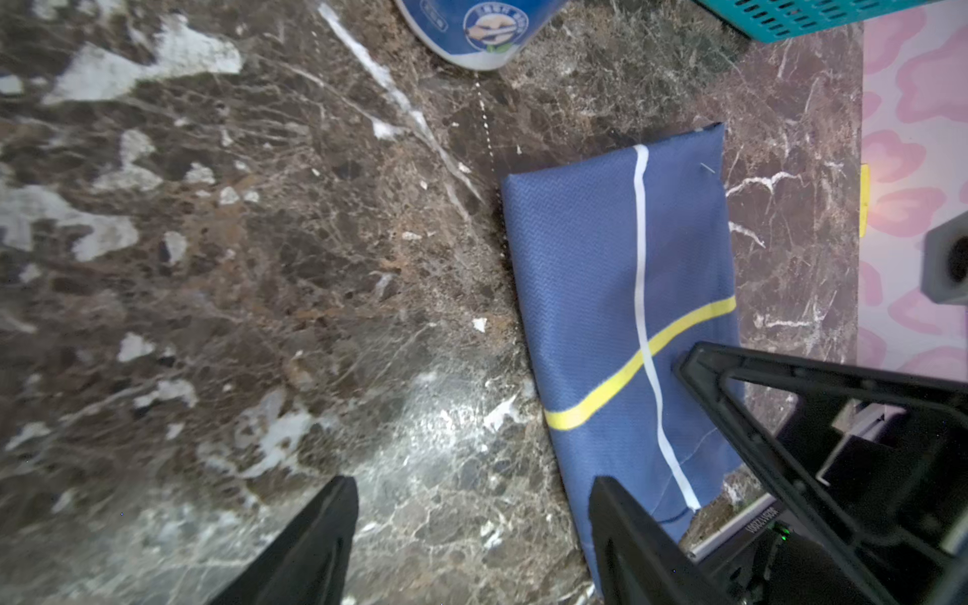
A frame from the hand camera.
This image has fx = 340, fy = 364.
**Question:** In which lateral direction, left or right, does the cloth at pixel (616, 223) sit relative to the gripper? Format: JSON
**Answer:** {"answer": "right"}

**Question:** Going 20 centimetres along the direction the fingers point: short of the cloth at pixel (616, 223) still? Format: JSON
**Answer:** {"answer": false}

